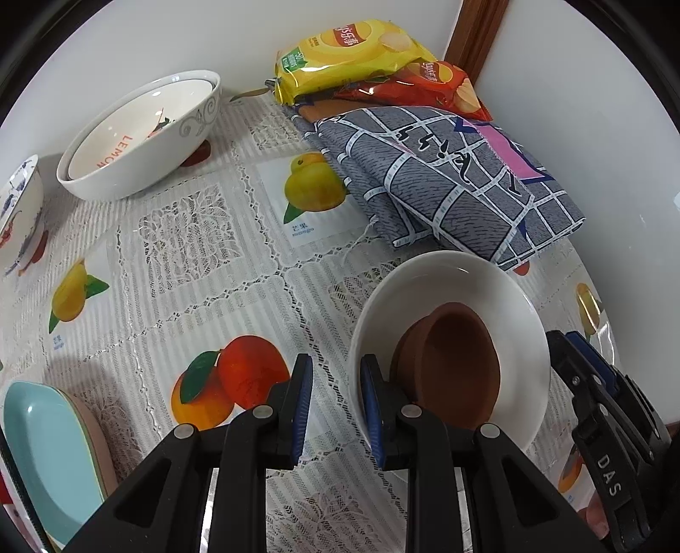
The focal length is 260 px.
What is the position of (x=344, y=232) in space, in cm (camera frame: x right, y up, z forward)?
(0.6, 4.8, 19.4)

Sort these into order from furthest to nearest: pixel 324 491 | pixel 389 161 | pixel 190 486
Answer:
1. pixel 389 161
2. pixel 324 491
3. pixel 190 486

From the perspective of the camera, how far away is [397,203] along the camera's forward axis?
17.7 cm

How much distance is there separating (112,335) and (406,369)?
0.20 meters

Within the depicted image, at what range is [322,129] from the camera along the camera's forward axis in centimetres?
18.4

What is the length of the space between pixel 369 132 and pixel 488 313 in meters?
0.15

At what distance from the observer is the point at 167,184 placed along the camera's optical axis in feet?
0.64

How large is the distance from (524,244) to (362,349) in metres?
0.20

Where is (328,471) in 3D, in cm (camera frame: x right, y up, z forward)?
(-0.4, -10.6, 13.4)

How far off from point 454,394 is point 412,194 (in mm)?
120

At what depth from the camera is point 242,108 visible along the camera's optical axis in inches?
9.97

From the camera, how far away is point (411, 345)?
0.367 ft

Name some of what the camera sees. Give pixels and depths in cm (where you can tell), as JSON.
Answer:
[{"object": "folded grey cloth", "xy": [446, 179], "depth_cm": 14.3}, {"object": "teal plate", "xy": [38, 460]}, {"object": "brown dish", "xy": [459, 362], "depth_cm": 12.5}, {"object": "white bowl", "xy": [489, 289], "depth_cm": 13.4}, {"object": "blue-patterned bowl", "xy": [17, 213]}]

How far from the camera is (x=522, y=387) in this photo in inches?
4.72

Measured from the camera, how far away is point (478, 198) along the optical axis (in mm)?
137

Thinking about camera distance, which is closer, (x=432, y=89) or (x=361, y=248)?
(x=361, y=248)

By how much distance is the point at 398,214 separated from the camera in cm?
17.5

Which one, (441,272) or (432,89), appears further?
(432,89)
